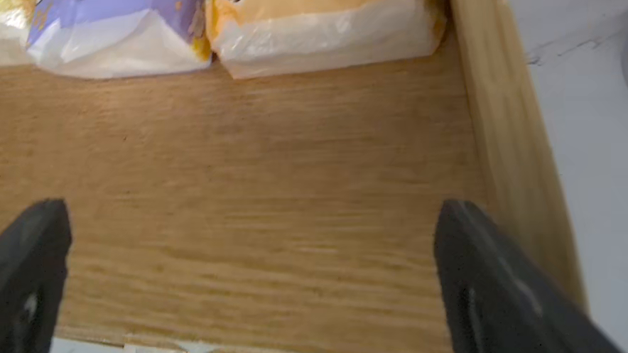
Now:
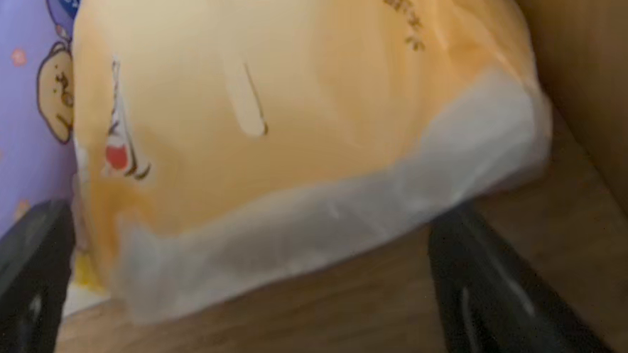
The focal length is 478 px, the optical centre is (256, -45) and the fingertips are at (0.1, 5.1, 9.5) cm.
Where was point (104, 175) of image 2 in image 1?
out of view
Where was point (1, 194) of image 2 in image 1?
out of view
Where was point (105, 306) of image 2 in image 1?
[200, 71]
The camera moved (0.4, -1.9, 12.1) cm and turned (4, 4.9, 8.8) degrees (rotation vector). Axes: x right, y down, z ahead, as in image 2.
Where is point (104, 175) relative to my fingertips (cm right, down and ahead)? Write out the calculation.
Same point in image 1: out of view, so can't triangulate
Estimated depth ~ 10.1 cm
Right of the camera ~ -3.2 cm
Down from the camera ~ 4.3 cm
Offset = (right, down, depth) - fingertips = (-3.2, 4.3, 10.1) - (0.1, 5.1, 9.5) = (-3.3, -0.8, 0.6) cm
Would closing now pinch that exact spot? maybe
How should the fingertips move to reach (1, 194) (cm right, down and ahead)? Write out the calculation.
Same point in image 1: out of view, so can't triangulate
Estimated depth ~ 10.4 cm
Right of the camera ~ -5.6 cm
Down from the camera ~ 4.9 cm
Offset = (right, down, depth) - fingertips = (-5.6, 4.9, 10.4) - (0.1, 5.1, 9.5) = (-5.7, -0.2, 0.9) cm
Would closing now pinch that exact spot? no
